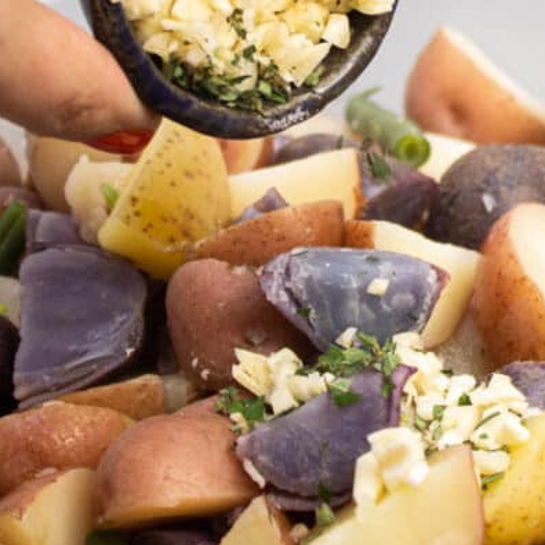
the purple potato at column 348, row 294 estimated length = 3.6 centimetres.
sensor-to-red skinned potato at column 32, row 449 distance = 46.2 centimetres.
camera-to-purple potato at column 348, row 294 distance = 46.4 centimetres.
